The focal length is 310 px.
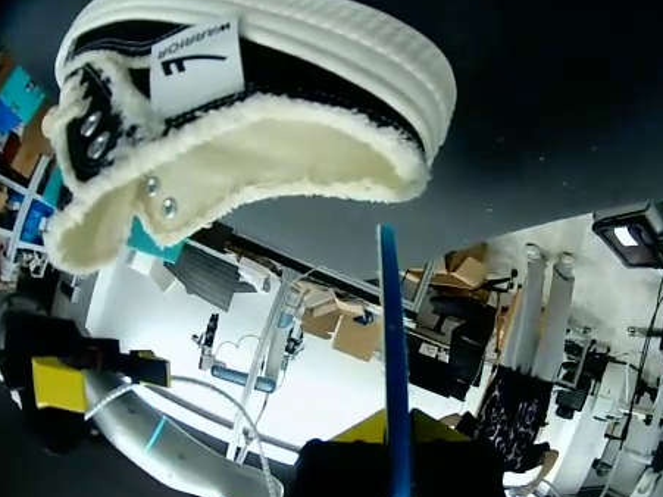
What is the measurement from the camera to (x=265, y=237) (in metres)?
0.730

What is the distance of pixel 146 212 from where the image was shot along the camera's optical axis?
0.151 meters

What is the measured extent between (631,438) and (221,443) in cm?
579.0

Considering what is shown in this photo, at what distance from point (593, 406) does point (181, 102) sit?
511.1 cm

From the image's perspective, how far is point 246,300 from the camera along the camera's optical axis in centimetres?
316.0

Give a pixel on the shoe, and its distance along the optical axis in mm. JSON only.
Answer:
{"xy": [241, 93], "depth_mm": 89}

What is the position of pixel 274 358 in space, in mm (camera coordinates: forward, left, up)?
(1729, 357, -630)

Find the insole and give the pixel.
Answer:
[394, 343]

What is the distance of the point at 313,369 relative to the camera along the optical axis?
2.999 meters

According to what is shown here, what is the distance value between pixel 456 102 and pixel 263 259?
143.5 centimetres

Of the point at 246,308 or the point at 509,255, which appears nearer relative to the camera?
the point at 509,255

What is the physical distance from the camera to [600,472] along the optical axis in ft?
7.962

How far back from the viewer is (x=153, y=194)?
0.498 feet

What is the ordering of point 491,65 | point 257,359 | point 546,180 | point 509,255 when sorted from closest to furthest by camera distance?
1. point 491,65
2. point 546,180
3. point 257,359
4. point 509,255

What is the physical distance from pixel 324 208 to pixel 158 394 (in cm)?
382.6

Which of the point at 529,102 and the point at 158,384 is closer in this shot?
the point at 529,102

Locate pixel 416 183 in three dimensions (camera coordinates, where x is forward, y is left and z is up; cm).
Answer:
(11.2, -3.1, 2.5)

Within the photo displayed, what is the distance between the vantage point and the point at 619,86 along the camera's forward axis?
5.9 cm

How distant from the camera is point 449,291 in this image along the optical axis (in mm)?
2406
